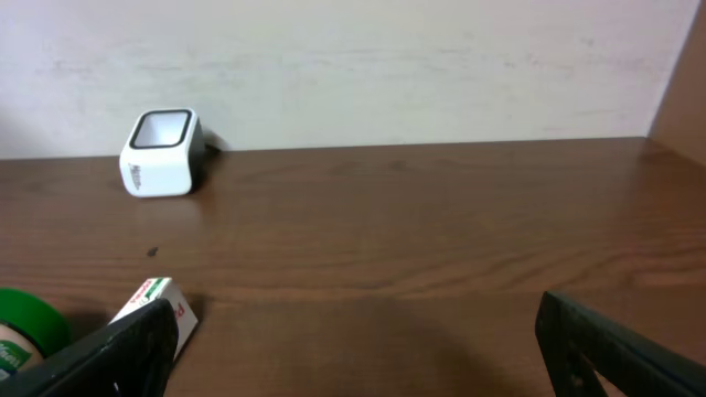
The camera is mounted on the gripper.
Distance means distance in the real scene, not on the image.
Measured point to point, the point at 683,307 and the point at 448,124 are 15.5in apart.
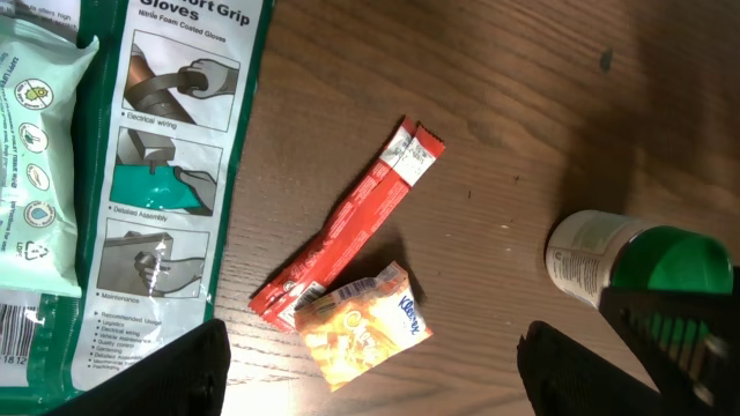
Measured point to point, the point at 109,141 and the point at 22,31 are 2.1in apart.
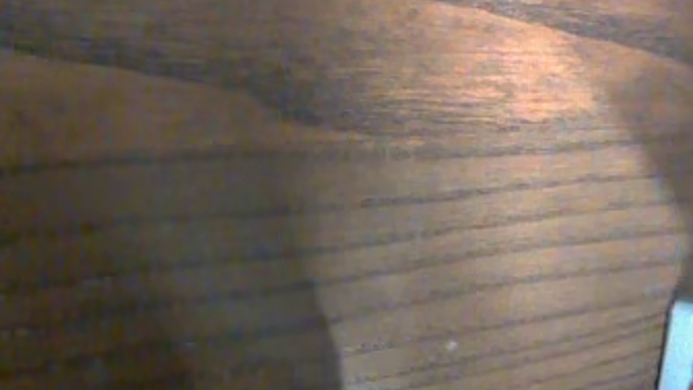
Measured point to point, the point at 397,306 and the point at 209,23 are 2.0in apart.
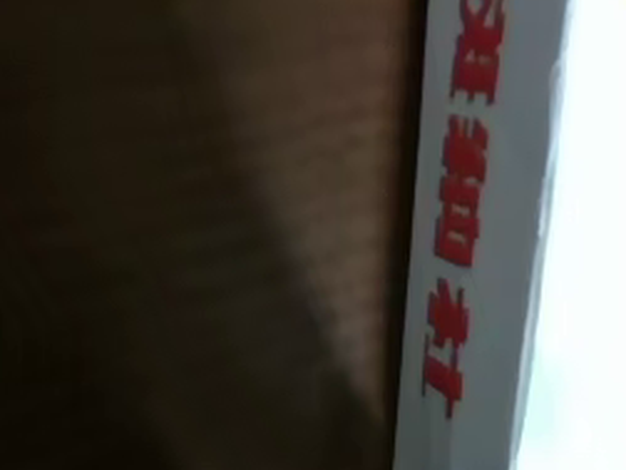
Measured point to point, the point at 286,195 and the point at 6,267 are 1.2in apart.
